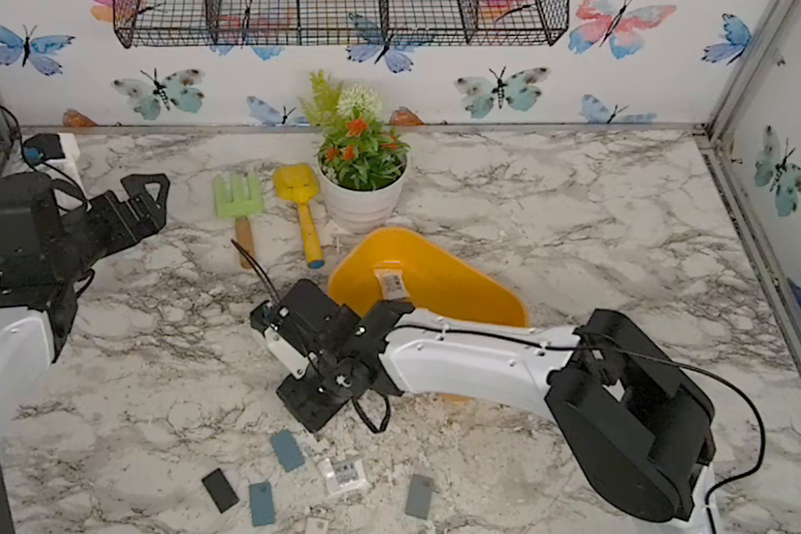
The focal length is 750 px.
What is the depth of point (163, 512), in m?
0.855
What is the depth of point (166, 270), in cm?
106.2
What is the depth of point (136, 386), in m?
0.954
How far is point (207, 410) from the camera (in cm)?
93.2
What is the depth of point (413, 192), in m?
1.159
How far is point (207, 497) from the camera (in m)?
0.862
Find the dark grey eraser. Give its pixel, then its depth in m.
(218, 489), 0.868 m
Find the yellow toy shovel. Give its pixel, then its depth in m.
(298, 183), 1.136 m
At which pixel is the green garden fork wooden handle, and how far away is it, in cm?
(234, 202), 113.7 cm
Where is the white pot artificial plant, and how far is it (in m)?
(361, 161), 0.986 m
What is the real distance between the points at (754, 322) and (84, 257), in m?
0.863
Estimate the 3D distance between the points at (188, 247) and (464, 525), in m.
0.524
